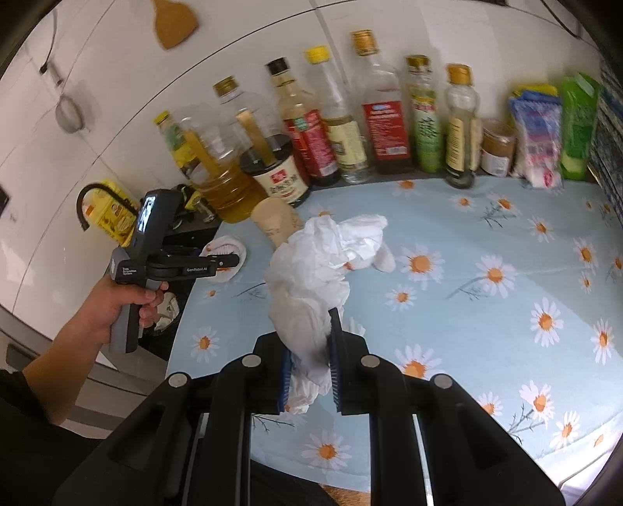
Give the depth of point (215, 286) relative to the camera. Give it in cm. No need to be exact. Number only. 40
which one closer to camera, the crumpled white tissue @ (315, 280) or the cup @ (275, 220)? crumpled white tissue
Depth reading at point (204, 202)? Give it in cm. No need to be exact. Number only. 48
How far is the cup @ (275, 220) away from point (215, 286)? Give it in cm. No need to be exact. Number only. 18
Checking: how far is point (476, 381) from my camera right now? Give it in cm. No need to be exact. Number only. 18
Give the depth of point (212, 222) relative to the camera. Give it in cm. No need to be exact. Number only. 51
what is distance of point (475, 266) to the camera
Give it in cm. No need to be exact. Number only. 25
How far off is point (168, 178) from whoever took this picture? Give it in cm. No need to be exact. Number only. 59
